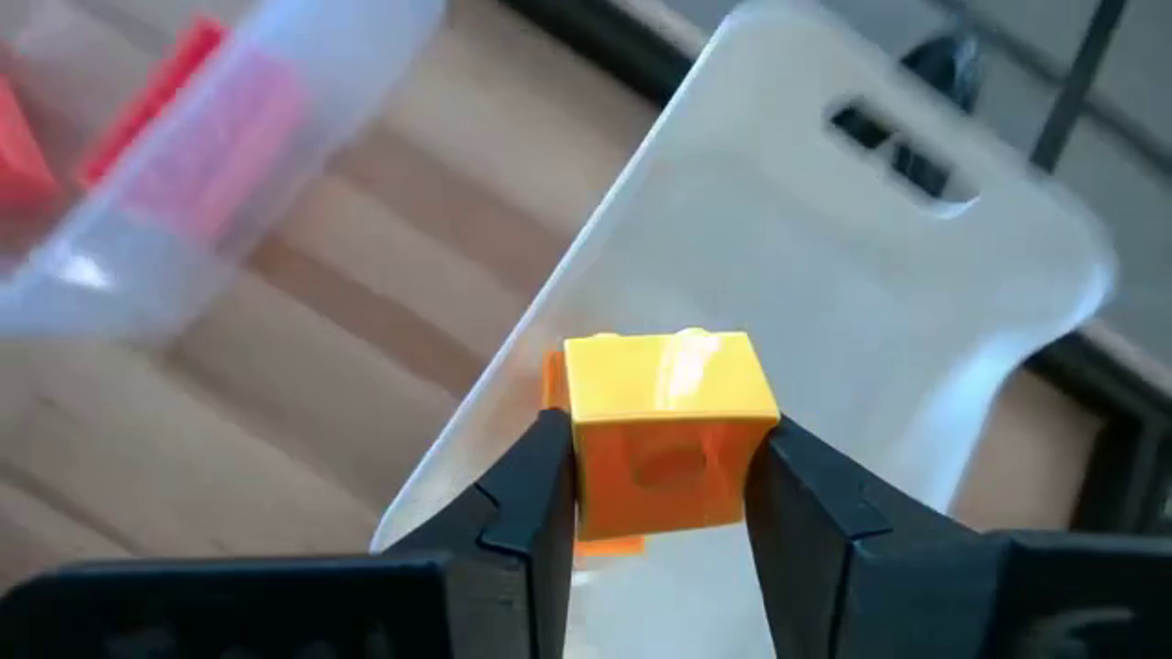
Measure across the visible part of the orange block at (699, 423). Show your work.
True span ~ 3.1 cm
Edges: (576, 452), (776, 406)
Apparent span = sqrt((776 - 576)**2 + (452 - 406)**2) = 205 px
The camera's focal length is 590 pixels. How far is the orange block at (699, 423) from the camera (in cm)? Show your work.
Depth = focal length * true span / apparent span = 590 * 3.1 / 205 = 8.9 cm
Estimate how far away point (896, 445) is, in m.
0.220
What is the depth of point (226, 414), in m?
0.193
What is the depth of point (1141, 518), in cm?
24.3
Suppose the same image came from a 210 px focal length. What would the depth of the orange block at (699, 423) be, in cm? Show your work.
Depth = focal length * true span / apparent span = 210 * 3.1 / 205 = 3.2 cm
